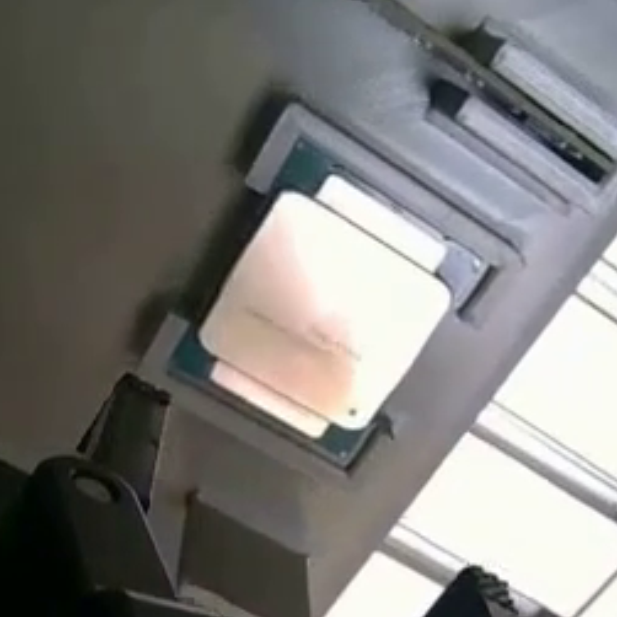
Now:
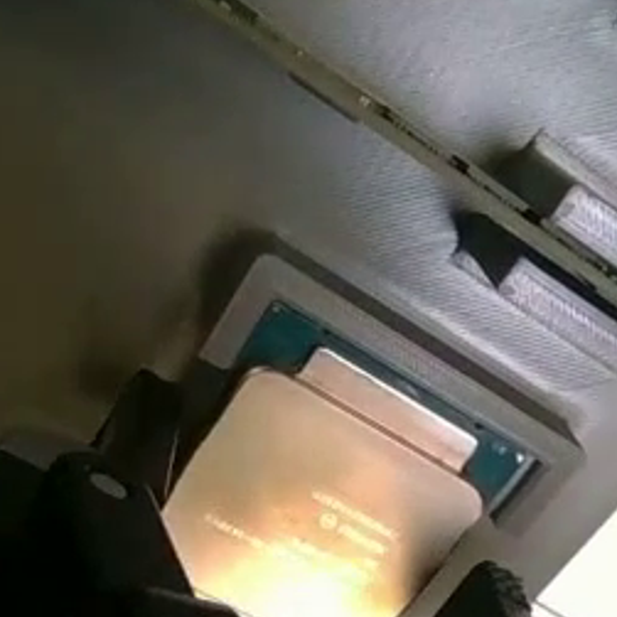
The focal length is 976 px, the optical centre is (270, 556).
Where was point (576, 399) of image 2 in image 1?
[519, 225]
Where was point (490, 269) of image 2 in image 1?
[451, 111]
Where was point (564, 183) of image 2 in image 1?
[501, 41]
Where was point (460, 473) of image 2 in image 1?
[434, 273]
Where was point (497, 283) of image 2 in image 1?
[457, 122]
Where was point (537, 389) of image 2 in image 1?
[490, 217]
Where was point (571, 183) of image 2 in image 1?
[505, 42]
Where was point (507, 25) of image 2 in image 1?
out of view
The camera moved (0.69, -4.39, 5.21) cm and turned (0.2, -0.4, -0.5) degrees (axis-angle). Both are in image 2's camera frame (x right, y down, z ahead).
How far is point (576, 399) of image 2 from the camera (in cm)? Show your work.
Match in image 1: (519, 225)
Lens distortion: small
Without the rotation = (519, 225) rotated by (-0.2, 0.4, 0.5) degrees = (529, 230)
Shift in y = 230 - 399 = -169 px
Pixels from centre = 230 - 556 = -326 px
Depth = (focal length * move down - pixels from centre * move ahead) / shift = (976 * (-4.39) - (-326) * 5.21) / (-169) = (-4284.64 - (-1698.46)) / (-169) = -2586.18 / (-169) = 15.3 cm
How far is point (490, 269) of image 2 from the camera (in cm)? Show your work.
Match in image 1: (451, 111)
Lens distortion: small
Without the rotation = (451, 111) rotated by (-0.2, 0.4, 0.5) degrees = (462, 116)
Shift in y = 116 - 269 = -153 px
Pixels from centre = 116 - 556 = -440 px
Depth = (focal length * move down - pixels from centre * move ahead) / shift = (976 * (-4.39) - (-440) * 5.21) / (-153) = (-4284.64 - (-2292.4)) / (-153) = -1992.24 / (-153) = 13.0 cm
